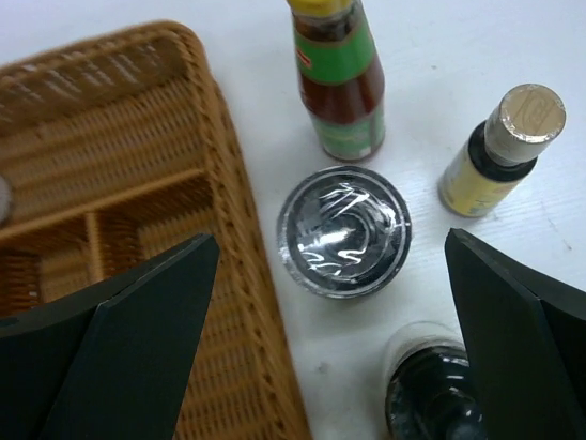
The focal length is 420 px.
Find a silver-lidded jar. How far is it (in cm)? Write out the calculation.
Position in the image: (343, 232)
Opposite edges: (277, 232), (411, 232)
Size in pixels = 411 - 277 = 134 px
Physical size: about 6.2 cm
Depth = focal length * physical size / size in pixels = 420 * 6.2 / 134 = 19.4 cm
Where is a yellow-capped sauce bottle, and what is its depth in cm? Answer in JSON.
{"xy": [334, 50], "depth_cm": 19.3}
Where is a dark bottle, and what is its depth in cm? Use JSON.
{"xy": [436, 398], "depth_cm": 17.8}
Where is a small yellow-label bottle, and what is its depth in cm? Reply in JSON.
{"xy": [499, 151], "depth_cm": 19.6}
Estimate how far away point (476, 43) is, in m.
0.35
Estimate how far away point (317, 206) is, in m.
0.20
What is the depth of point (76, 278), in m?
0.33
